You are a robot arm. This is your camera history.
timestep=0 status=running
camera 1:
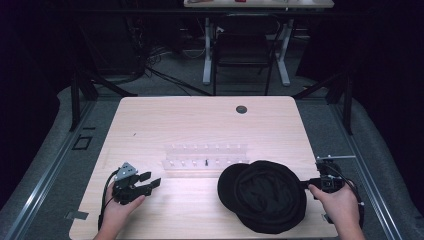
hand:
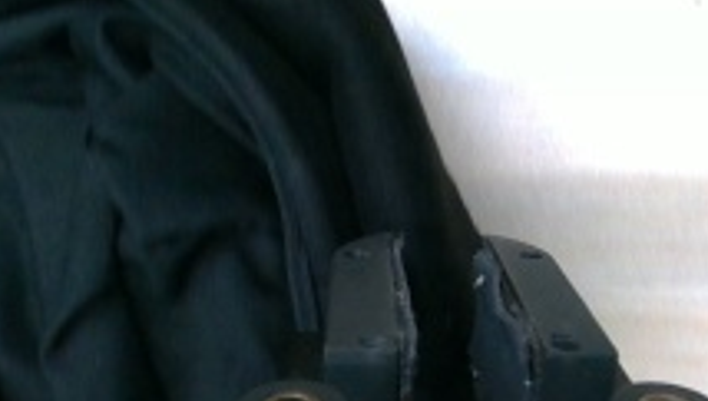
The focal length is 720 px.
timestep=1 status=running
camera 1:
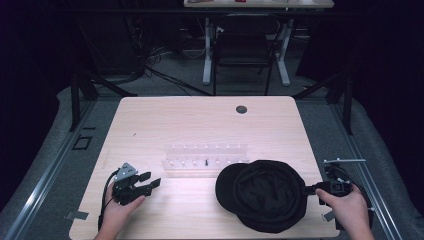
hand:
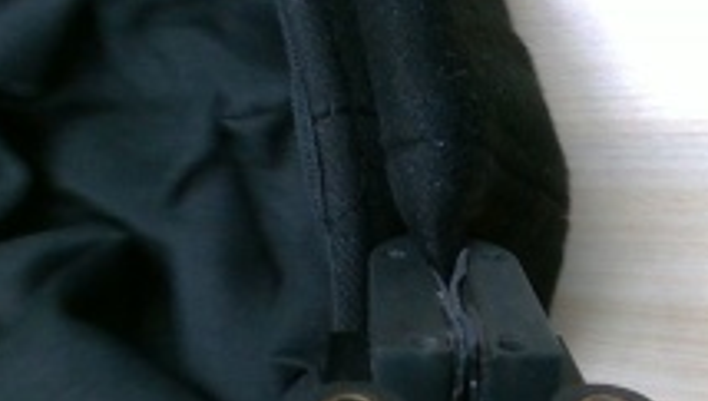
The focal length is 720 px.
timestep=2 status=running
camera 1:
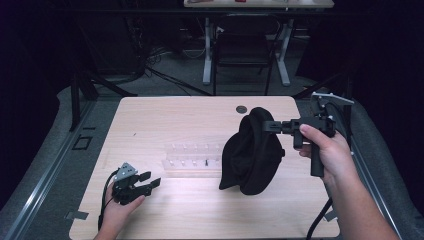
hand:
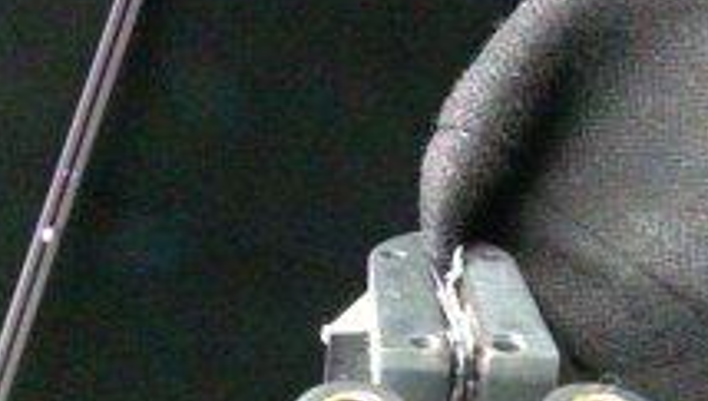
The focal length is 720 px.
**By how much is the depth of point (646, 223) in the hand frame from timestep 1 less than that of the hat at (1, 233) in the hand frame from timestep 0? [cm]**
3.9 cm

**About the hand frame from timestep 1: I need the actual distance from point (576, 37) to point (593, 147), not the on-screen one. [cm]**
2.9 cm

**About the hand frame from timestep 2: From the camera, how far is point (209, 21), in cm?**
128.1 cm

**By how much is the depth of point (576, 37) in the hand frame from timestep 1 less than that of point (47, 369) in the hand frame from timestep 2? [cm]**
107.3 cm

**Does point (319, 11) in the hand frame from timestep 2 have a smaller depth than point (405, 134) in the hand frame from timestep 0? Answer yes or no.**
no

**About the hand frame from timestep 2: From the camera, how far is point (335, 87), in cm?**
137.5 cm

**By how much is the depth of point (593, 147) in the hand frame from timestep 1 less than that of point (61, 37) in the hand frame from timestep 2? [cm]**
101.5 cm

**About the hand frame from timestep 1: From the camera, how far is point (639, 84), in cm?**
17.8 cm

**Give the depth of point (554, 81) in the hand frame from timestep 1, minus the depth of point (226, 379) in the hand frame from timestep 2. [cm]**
-118.8 cm

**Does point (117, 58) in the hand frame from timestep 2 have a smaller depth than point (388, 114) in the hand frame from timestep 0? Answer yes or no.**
no

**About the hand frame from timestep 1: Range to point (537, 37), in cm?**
19.1 cm

